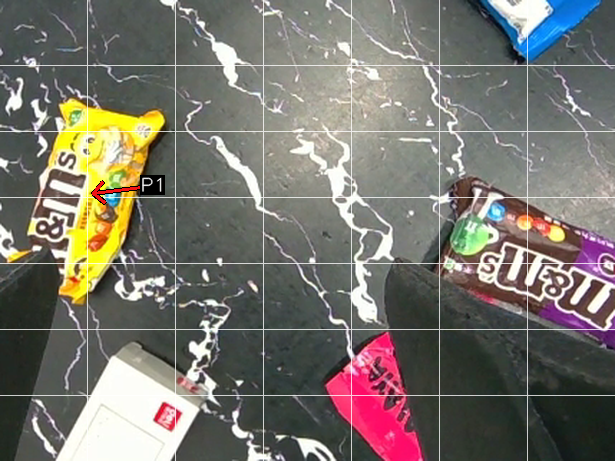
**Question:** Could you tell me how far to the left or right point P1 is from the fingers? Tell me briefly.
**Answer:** Probably 0.073 meters left.

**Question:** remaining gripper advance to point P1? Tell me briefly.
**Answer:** Point P1 is 0.124 meters ahead.

